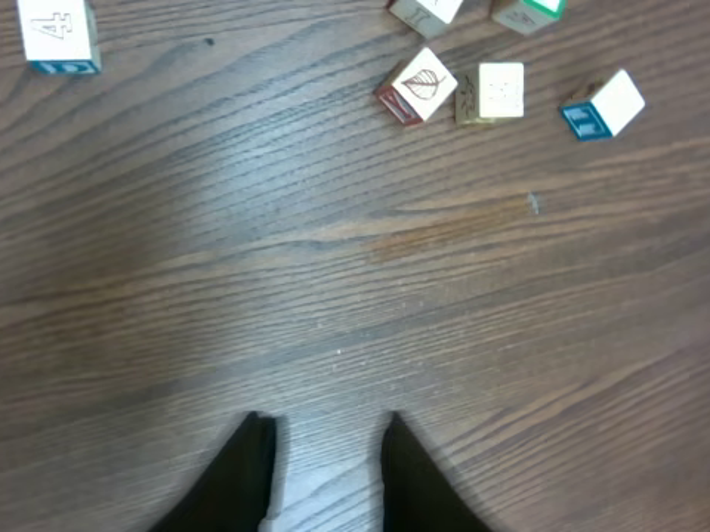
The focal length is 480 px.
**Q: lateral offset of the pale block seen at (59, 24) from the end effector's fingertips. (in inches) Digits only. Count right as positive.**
-4.8

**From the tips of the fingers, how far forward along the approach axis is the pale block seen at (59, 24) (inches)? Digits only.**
7.4

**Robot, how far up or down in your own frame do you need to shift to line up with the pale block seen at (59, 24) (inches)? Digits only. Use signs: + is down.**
-3.0

